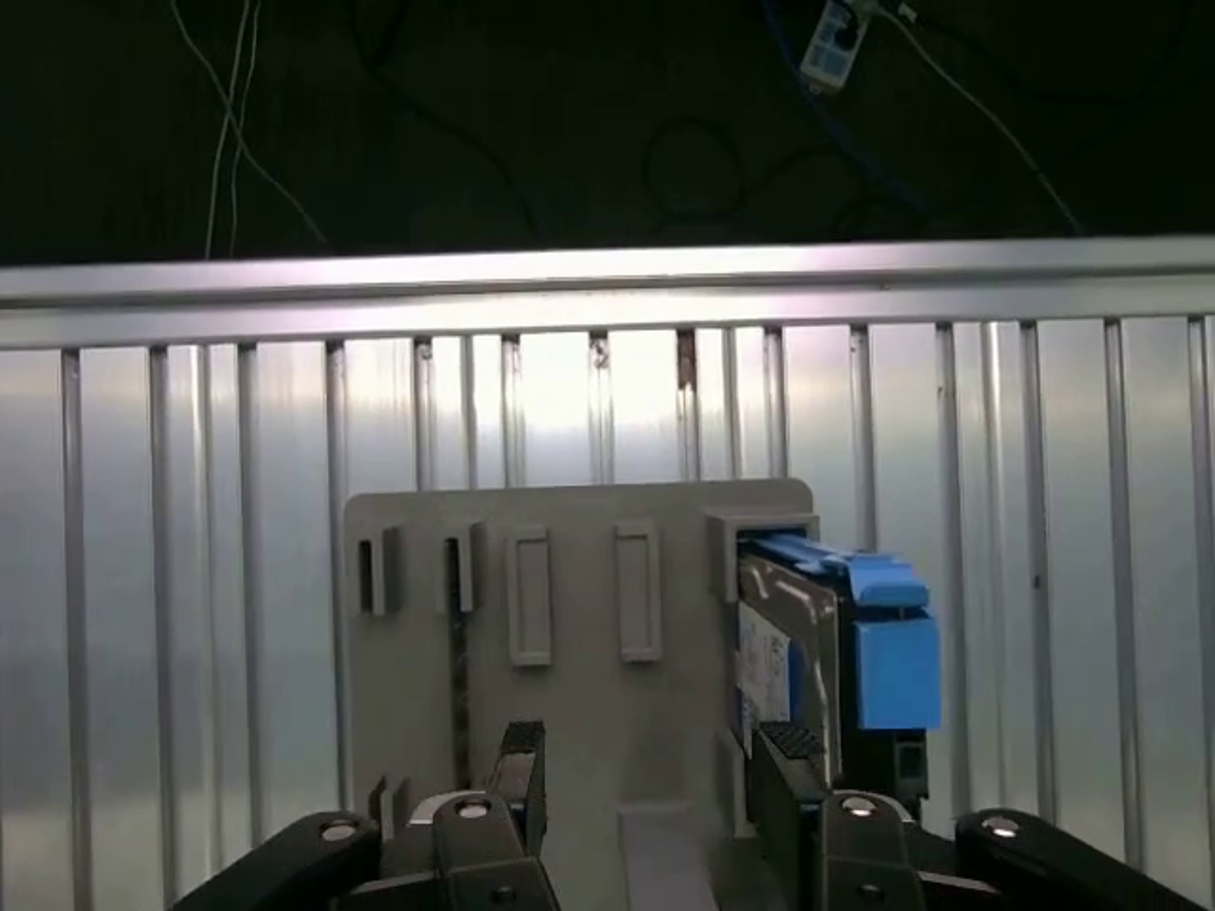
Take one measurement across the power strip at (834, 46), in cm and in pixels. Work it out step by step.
Actual span ≈ 7.1 cm
Endpoints: (813, 38), (855, 55)
Span in the image = √((855 - 813)² + (55 - 38)²) = 45 px
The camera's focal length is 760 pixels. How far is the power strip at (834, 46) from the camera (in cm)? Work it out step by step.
Depth = focal length × actual span / span in the image = 760 × 7.1 / 45 = 119.9 cm
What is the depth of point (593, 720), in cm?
33.2
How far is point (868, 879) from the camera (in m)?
0.09
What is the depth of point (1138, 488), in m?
0.35
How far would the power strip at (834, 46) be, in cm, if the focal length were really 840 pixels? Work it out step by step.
Depth = focal length × actual span / span in the image = 840 × 7.1 / 45 = 132.5 cm
